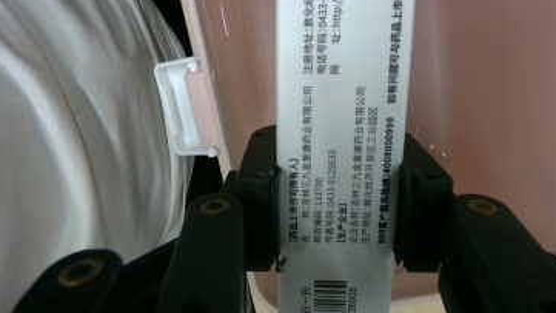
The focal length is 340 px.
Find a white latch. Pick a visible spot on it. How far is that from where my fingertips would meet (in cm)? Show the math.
Where the fingertips would meet: at (324, 156), depth ~ 11.2 cm
White latch: at (173, 73), depth ~ 15.7 cm
Ahead = object depth - fingertip depth = 15.7 - 11.2 = 4.5 cm
Right of the fingertips ~ -6.7 cm
Down from the fingertips ~ -3.6 cm
Straight-line distance = sqrt(ahead**2 + right**2 + down**2) = sqrt(4.5**2 + (-6.7)**2 + (-3.6)**2) = 8.8 cm
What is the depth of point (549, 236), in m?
0.166
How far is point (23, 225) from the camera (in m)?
0.215
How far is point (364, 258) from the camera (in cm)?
8.1
